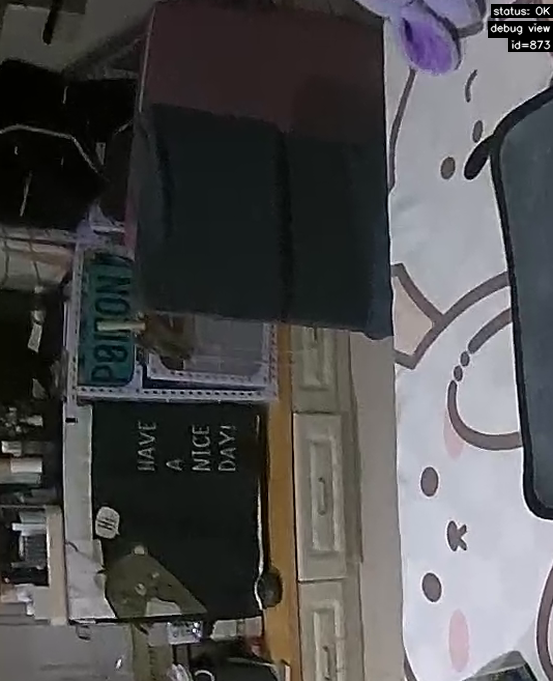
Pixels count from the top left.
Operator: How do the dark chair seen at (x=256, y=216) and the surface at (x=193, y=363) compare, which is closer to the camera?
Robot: dark chair seen at (x=256, y=216)
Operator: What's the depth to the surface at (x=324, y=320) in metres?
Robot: 1.35
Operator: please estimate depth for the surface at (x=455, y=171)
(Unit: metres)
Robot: 0.62
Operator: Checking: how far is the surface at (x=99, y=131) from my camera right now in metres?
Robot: 2.10
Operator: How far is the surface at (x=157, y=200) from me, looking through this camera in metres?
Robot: 1.28
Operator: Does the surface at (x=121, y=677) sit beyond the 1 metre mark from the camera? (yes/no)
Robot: Yes
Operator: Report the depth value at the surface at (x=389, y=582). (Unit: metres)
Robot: 2.08
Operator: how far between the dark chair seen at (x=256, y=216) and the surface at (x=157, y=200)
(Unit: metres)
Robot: 0.18
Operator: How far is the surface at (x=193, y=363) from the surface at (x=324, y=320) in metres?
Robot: 0.88
